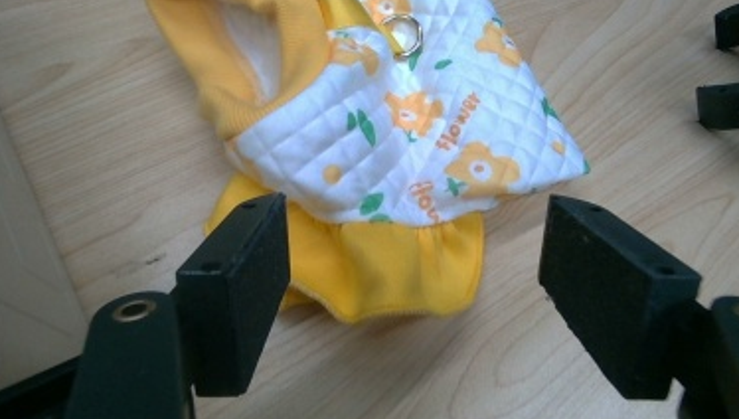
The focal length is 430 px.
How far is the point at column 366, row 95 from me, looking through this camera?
6.4 inches.
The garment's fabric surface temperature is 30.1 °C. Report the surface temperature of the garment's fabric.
The garment's fabric surface temperature is 30.1 °C.
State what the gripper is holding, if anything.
nothing
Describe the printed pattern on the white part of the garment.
It has orange flowers, green leaves, orange dots and the word "flower" on quilted white fabric.
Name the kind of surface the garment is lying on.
a light wood-grain surface
